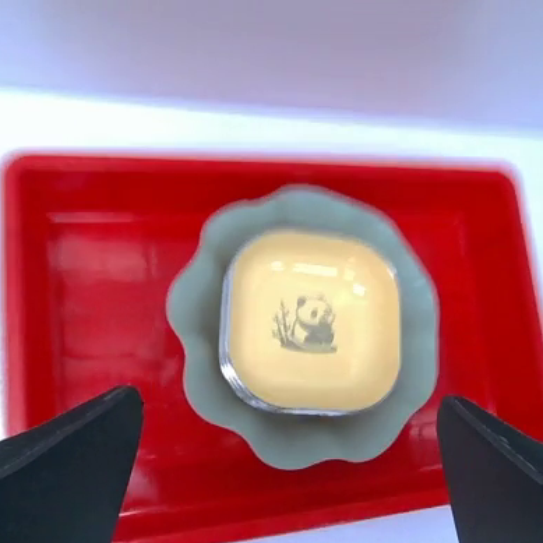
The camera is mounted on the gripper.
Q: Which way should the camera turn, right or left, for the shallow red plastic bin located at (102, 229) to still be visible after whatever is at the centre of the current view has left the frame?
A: Left
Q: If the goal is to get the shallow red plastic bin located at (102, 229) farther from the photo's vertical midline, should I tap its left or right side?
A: Right
